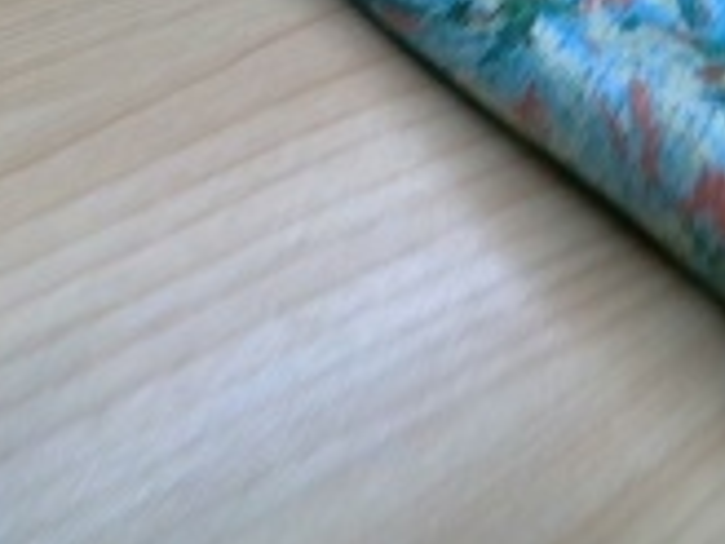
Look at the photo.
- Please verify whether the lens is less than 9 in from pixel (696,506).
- yes
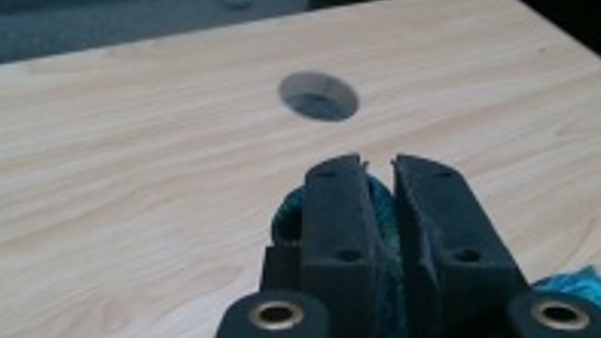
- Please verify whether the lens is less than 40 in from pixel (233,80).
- yes
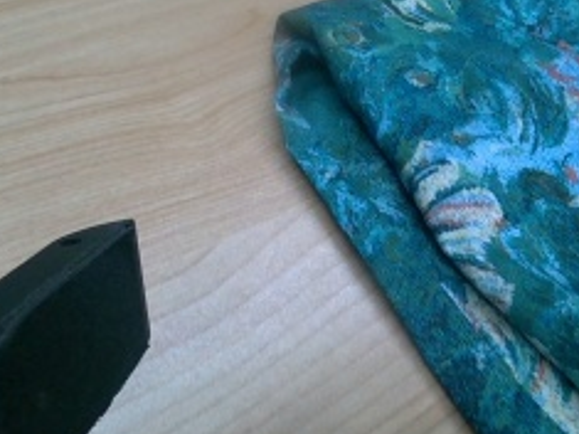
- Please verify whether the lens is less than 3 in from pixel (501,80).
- no
